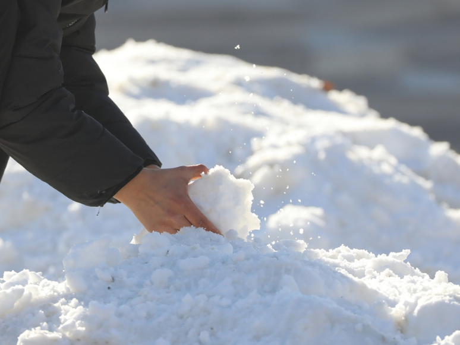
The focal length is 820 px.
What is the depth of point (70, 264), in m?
1.041
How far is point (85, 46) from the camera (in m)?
1.329
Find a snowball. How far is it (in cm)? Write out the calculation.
Location: (225, 201)
Edge pixels: (202, 176), (252, 229)
Span in the image = sqrt((252 - 202)^2 + (229 - 176)^2) = 73 px
Physical span: about 10.5 cm
Distance from the camera = focal length * physical span / span in the image = 820 * 10.5 / 73 = 117.9 cm
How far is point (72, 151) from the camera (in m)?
1.070
